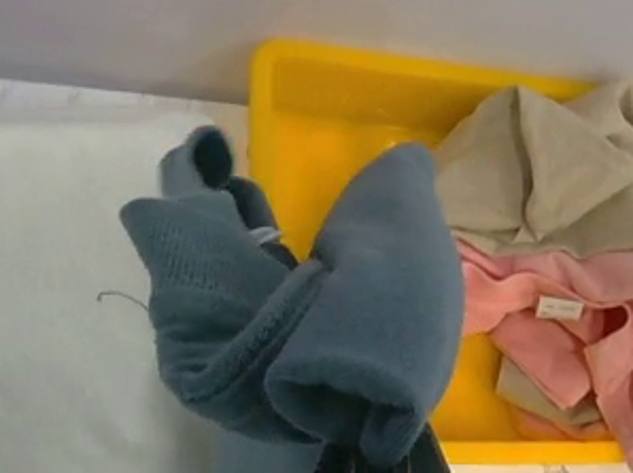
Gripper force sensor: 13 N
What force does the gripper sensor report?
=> 13 N
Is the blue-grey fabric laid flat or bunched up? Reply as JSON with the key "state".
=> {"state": "bunched up"}
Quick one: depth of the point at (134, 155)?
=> About 16.0 inches
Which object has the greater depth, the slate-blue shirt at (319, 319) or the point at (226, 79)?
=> The point at (226, 79)
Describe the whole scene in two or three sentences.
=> A bunched-up slate-blue garment is held in the gripper at the bottom of the view, partly over a yellow plastic bin. The bin holds beige and pink clothes on its right side. To the left is a pale, plain surface.
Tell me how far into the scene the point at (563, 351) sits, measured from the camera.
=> About 19.1 inches
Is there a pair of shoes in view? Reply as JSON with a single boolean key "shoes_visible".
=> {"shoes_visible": false}
